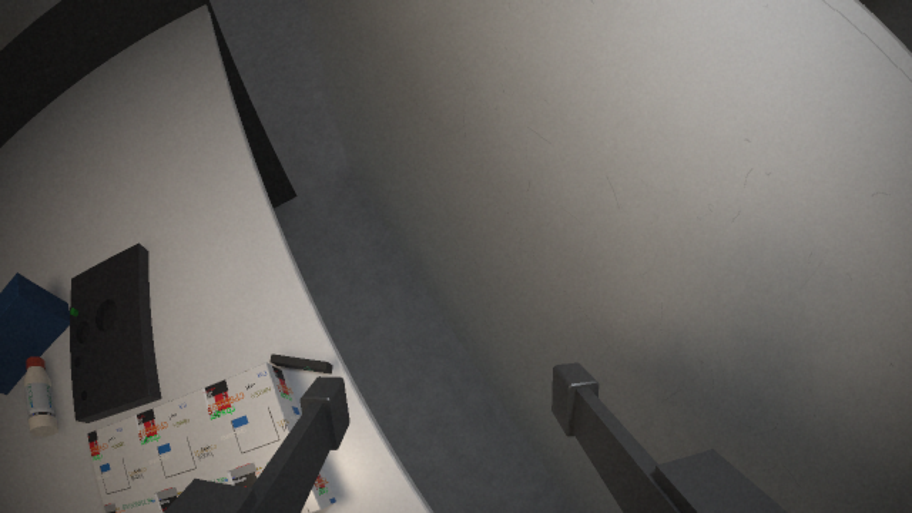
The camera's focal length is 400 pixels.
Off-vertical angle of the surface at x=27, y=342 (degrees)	0 degrees
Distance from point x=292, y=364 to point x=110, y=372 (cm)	23.6 centimetres
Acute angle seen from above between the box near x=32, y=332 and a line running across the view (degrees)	41 degrees
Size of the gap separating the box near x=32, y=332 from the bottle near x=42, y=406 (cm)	1.8 centimetres
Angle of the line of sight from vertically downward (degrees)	26 degrees
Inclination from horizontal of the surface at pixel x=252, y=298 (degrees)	0 degrees
